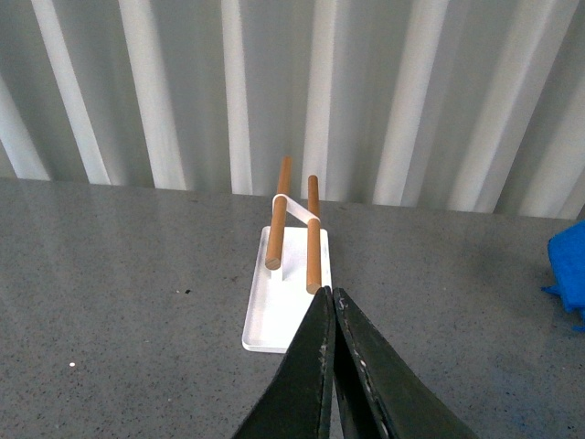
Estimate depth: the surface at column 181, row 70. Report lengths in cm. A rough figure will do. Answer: about 61 centimeters
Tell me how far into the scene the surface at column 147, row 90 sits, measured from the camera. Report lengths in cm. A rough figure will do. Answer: about 61 centimeters
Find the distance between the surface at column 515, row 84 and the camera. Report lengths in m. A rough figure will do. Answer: about 0.57 meters
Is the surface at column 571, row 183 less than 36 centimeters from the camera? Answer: no
